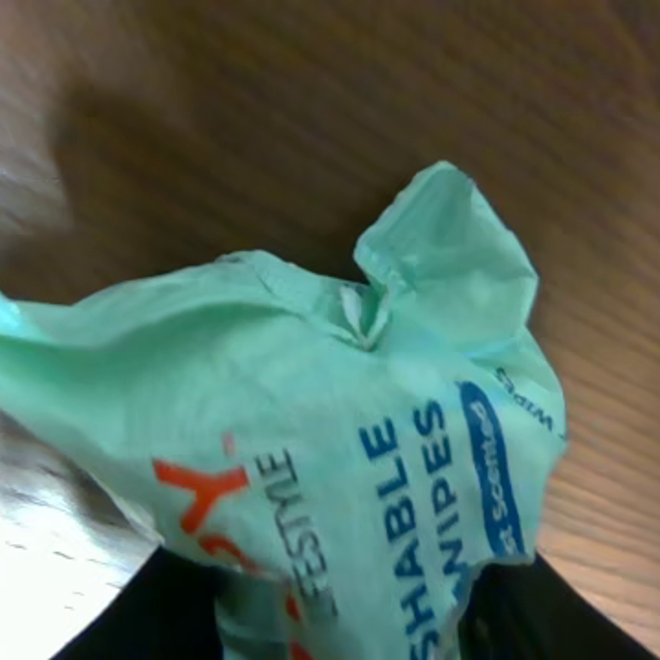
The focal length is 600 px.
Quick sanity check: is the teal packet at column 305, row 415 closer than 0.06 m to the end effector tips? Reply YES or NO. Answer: YES
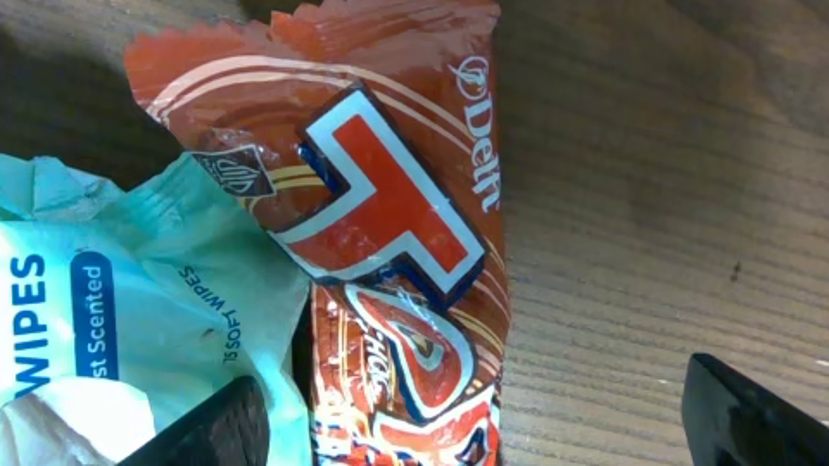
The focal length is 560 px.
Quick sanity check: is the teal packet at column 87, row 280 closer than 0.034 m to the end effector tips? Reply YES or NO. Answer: NO
